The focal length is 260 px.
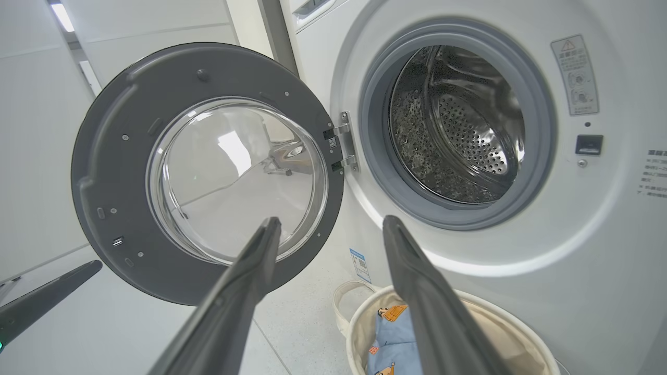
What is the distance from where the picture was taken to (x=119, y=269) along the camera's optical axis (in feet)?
1.183

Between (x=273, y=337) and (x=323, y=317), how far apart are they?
15.3 centimetres

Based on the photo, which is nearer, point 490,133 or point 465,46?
point 465,46

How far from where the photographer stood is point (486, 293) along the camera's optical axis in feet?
1.449

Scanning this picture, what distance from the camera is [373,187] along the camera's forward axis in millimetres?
603

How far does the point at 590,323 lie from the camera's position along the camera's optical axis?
0.323m

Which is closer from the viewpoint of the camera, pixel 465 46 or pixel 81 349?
pixel 465 46

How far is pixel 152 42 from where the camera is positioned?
1.461 meters

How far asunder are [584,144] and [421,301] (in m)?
0.341

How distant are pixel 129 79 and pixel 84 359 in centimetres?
103.5

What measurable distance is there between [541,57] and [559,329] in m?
0.380

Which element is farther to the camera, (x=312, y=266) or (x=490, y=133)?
(x=312, y=266)

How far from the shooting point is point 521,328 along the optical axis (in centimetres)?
38.1

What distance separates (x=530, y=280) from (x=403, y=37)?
417 millimetres

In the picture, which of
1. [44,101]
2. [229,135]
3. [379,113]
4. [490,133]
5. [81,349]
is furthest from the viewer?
[44,101]

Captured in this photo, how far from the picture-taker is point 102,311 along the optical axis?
102.2 cm

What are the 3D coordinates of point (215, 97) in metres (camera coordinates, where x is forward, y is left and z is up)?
(0.421, 0.190, 0.147)

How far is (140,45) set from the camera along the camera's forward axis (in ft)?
4.676

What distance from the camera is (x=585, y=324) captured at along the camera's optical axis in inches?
12.93

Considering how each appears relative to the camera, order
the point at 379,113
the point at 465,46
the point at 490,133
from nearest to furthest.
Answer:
the point at 465,46
the point at 379,113
the point at 490,133

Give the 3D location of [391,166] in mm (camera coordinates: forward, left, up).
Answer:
(578, -135, 44)

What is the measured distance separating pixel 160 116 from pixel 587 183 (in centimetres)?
56.9

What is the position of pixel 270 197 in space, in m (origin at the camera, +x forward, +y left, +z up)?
(0.523, 0.122, -0.023)
